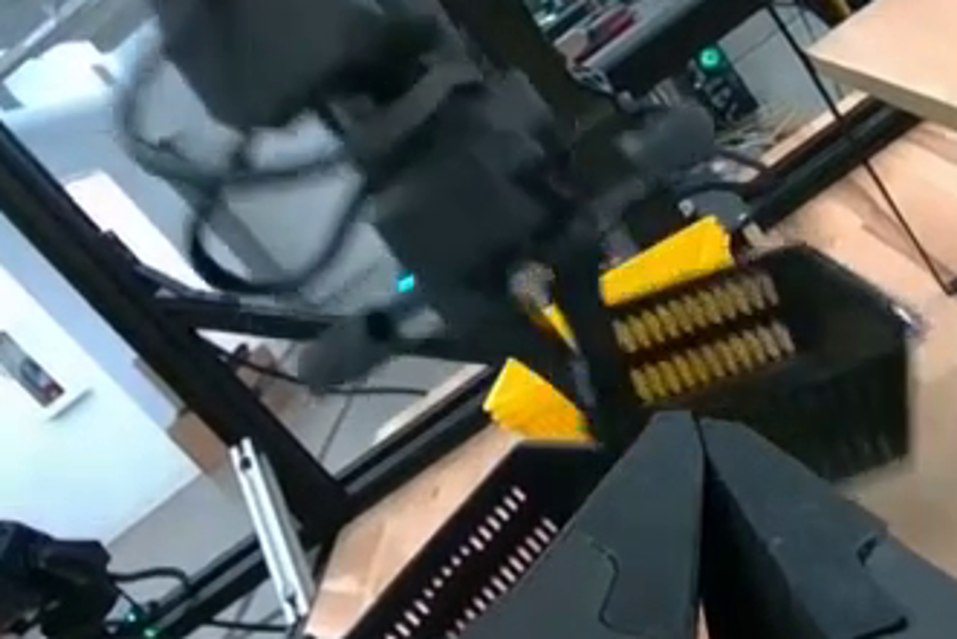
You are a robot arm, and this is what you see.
<question>Tell me the sideways offset of the black basket located at (490, 542) relative to the end effector. In inches, please. Count right as positive.</question>
<answer>-3.0</answer>
<question>To point directly at the black basket located at (490, 542), which way does the arm need to shift in the wrist camera view, upward or downward?</question>
<answer>down</answer>
<question>Is the black basket located at (490, 542) still farther away than 20 inches along the line the tool tip is pointing?</question>
<answer>no</answer>
